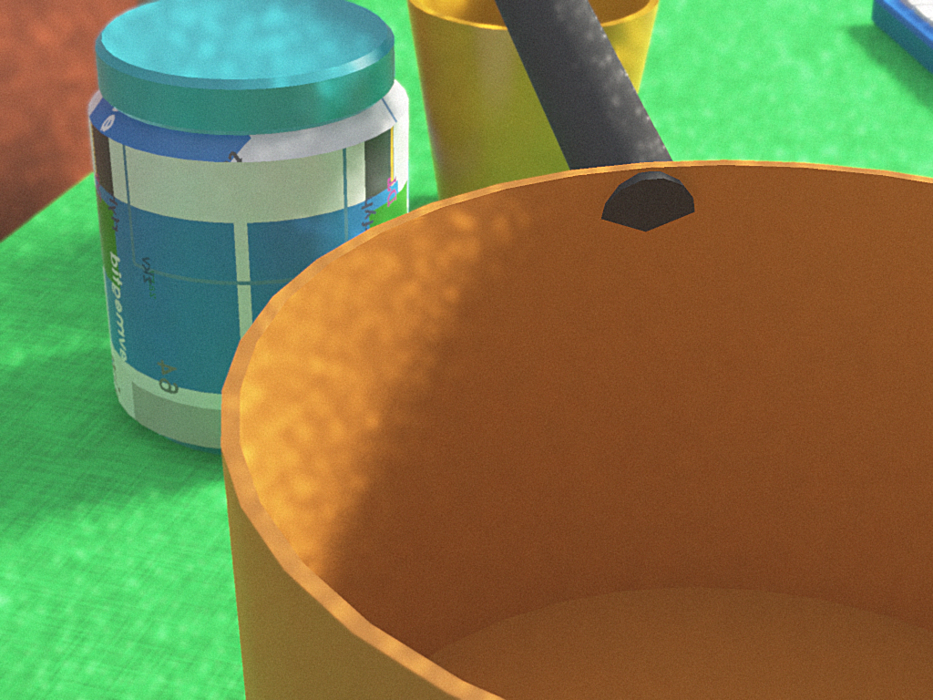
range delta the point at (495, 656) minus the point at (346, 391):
5.5 cm
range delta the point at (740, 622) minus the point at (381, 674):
18.4 cm
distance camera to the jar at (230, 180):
43.0 cm
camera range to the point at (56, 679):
39.2 cm
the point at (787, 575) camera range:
41.5 cm
